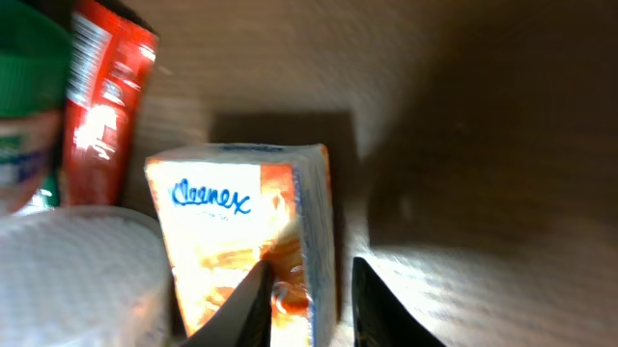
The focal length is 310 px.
Operator: Along the approach vector, what's the offset from the TCP to the red stick packet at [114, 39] (millimeters)?
Robot: Looks like 55 mm.
Operator: to reach the barcode at [91, 38] do the jaws go right? Return a boolean.
Robot: False
Operator: What's the horizontal offset of the red stick packet from the tool tip in this view (millimeters)?
Robot: Roughly 73 mm left.
Operator: Tell me whether the red stick packet is above or below the gripper axis in the wrist view, and how far. Give it in millimeters.
Robot: 68 mm up in the wrist view.
Operator: If I want the jaws centered on the barcode at [91, 38] vertically in the wrist view, how far up or down do I go (millimeters)?
Robot: Go 69 mm up.
Operator: How far in front of the end effector tip, along its axis, is the barcode at [91, 38] (millimeters)?
Robot: About 57 mm, forward only.
